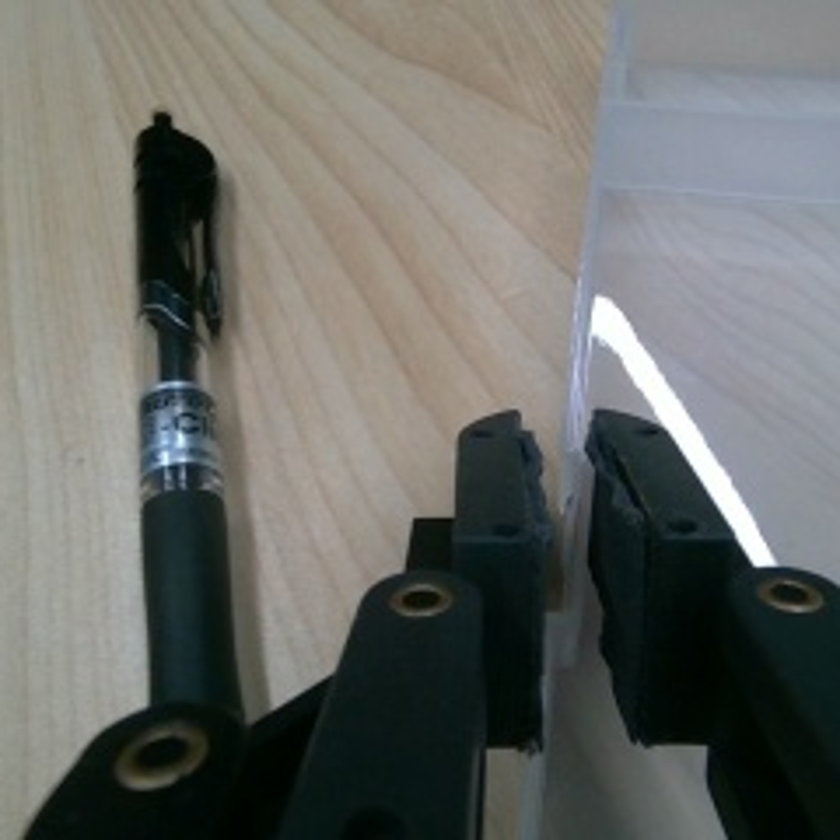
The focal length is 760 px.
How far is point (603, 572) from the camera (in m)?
0.09
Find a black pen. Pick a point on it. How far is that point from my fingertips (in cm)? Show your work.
Where the fingertips would meet: at (551, 478), depth ≈ 11.2 cm
Black pen: at (187, 554), depth ≈ 10.8 cm
Forward = object depth - fingertip depth = 10.8 - 11.2 = -0.4 cm
Right of the fingertips ≈ -5.2 cm
Down from the fingertips ≈ 1.1 cm
Straight-line distance = sqrt(forward^2 + right^2 + down^2) = sqrt((-0.4)^2 + (-5.2)^2 + 1.1^2) = 5.3 cm
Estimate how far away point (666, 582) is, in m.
0.07
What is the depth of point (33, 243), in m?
0.15
